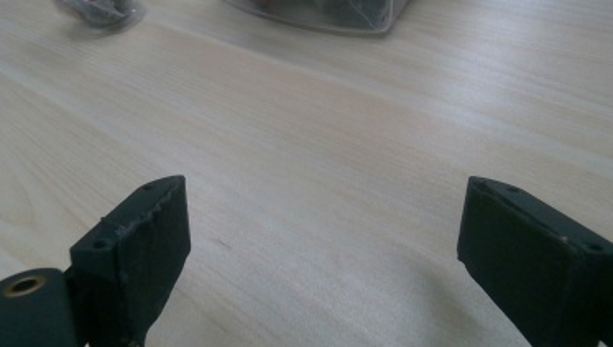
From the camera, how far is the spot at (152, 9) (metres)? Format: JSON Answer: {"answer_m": 0.231}
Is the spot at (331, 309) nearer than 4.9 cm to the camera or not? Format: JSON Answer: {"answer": false}
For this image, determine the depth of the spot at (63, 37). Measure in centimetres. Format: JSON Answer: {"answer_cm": 21.7}
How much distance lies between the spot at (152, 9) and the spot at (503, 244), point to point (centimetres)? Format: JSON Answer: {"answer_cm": 24.5}
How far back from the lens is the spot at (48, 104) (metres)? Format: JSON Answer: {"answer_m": 0.178}
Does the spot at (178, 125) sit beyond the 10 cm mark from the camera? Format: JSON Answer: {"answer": true}
